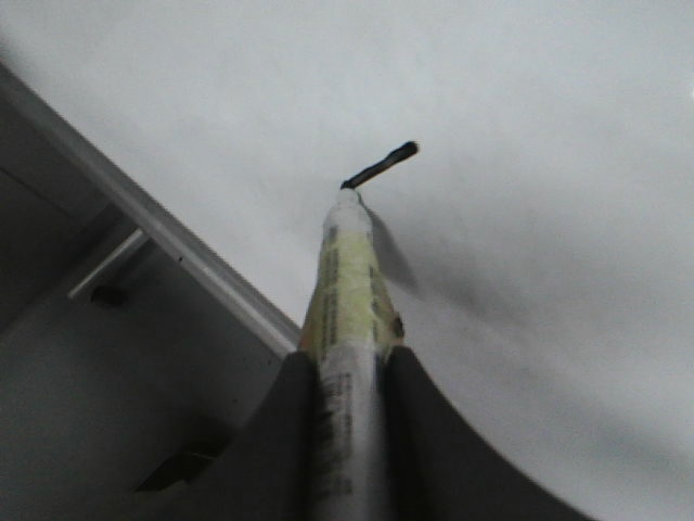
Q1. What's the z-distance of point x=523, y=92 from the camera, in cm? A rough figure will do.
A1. 13 centimeters

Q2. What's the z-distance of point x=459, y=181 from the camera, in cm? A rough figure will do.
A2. 15 centimeters

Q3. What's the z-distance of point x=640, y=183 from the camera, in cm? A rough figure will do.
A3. 12 centimeters

